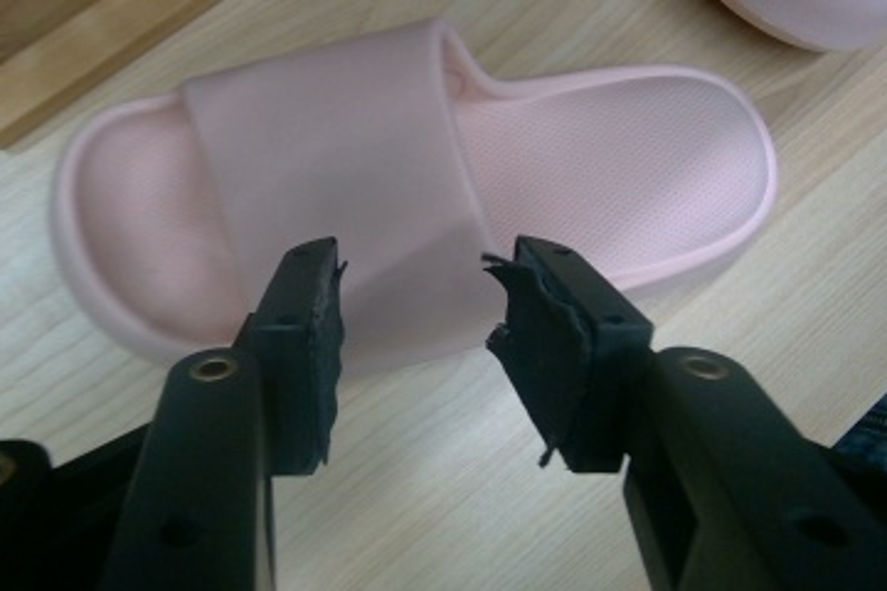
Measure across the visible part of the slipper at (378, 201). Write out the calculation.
Actual span ≈ 24.2 cm
Endpoints: (67, 279), (751, 108)
Span in the image = √((751 - 67)² + (279 - 108)²) = 705 px
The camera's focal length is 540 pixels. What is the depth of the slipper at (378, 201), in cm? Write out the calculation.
Distance from the camera = focal length · actual span / span in the image = 540 · 24.2 / 705 = 18.5 cm
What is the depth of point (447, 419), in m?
0.20
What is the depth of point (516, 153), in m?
0.19
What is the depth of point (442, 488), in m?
0.20
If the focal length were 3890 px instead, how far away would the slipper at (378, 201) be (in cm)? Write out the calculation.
Distance from the camera = focal length · actual span / span in the image = 3890 · 24.2 / 705 = 133.5 cm
